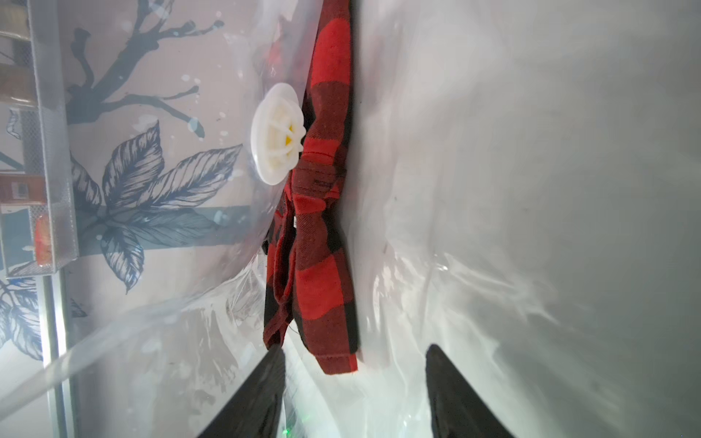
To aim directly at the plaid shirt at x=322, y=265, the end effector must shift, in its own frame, down.
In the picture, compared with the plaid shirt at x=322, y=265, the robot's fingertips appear lower.
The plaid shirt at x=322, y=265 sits 114 mm from the gripper's fingertips.
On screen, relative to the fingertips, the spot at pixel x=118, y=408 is lower.
